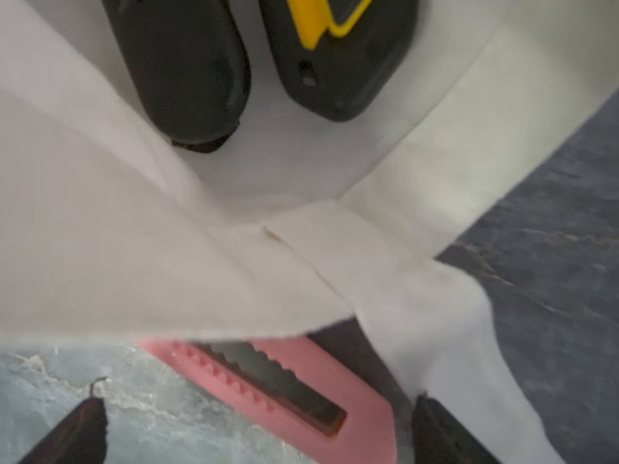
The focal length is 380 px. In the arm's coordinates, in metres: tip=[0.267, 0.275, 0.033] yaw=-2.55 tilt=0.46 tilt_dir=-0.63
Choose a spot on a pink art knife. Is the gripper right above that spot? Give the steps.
Pink art knife: at (303, 413)
Spot straight below the gripper: (263, 399)
Offset right in the image ~ 0.011 m
Offset up in the image ~ -0.005 m
Image right, in the arm's axes = (cos(yaw), sin(yaw)) = (cos(-2.55), sin(-2.55)) = (-0.830, -0.558)
Image up, in the arm's axes = (-sin(yaw), cos(yaw)) = (0.558, -0.830)
Move = offset right * image right + offset up * image up = 0.011 * (-0.830, -0.558) + (-0.005) * (0.558, -0.830) = (-0.012, -0.002) m
New position = tip + move = (0.267, 0.275) + (-0.012, -0.002) = (0.255, 0.273) m
Distance to move = sqrt((-0.012)**2 + (-0.002)**2) = 0.012 m
Lined up (within 0.02 m)? 0.012 < 0.02, so yes
